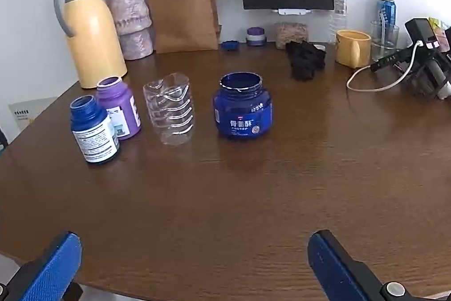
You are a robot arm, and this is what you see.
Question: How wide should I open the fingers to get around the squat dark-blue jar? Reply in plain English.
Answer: 8.7 cm

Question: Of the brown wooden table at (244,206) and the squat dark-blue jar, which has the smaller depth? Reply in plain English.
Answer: The brown wooden table is closer to the camera.

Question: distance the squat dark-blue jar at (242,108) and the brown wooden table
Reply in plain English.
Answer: ~13.7 cm

